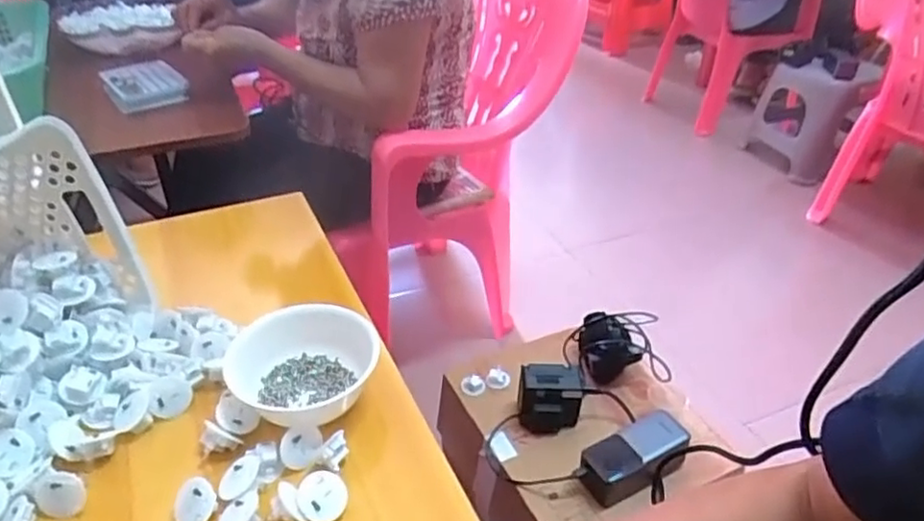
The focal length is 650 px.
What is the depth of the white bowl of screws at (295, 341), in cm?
53.3
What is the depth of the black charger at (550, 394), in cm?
84.2
